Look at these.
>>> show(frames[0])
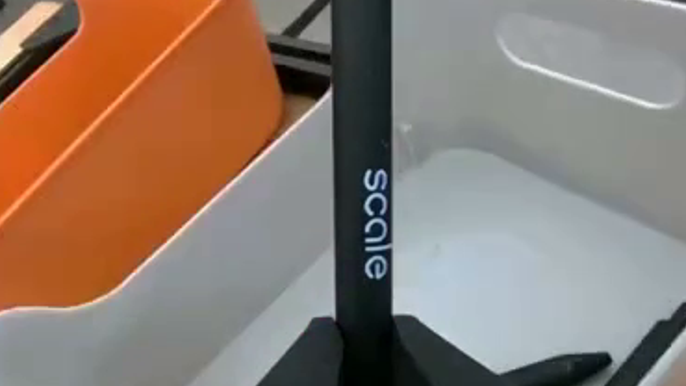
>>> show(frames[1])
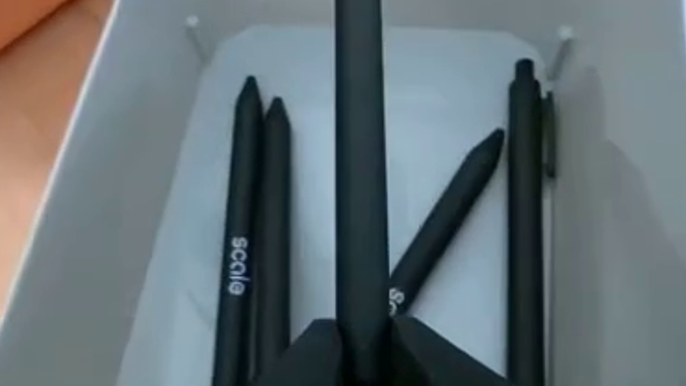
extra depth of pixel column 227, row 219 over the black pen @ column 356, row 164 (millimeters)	73
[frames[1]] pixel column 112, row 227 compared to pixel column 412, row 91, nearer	pixel column 112, row 227
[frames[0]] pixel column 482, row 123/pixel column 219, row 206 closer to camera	pixel column 219, row 206
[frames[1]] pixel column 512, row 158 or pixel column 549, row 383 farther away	pixel column 512, row 158
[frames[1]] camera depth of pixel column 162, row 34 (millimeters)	190
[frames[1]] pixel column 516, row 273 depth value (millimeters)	173
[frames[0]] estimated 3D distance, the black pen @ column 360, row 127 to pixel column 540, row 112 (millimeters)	125
